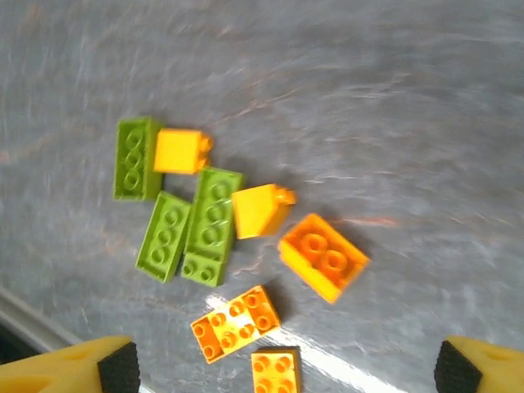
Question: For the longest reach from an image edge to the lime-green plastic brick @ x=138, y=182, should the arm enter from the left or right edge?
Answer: right

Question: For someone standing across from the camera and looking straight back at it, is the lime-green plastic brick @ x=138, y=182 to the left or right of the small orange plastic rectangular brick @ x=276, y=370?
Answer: right

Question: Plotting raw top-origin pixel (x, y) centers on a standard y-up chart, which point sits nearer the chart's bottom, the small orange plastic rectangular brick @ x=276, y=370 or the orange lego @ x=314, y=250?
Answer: the orange lego

